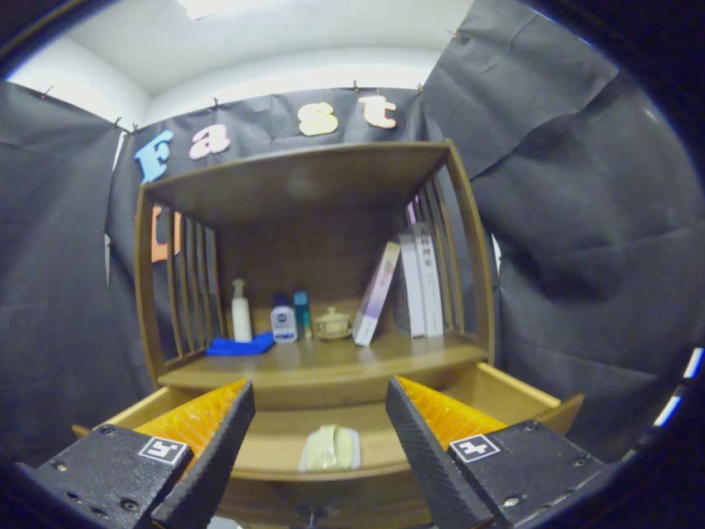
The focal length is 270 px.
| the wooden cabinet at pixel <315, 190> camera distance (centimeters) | 53.9 |
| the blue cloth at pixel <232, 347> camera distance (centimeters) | 52.1 |
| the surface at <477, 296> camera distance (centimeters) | 38.6 |
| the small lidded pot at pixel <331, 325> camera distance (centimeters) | 61.1 |
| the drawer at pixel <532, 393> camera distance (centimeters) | 23.2 |
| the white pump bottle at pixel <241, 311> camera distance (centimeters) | 62.6 |
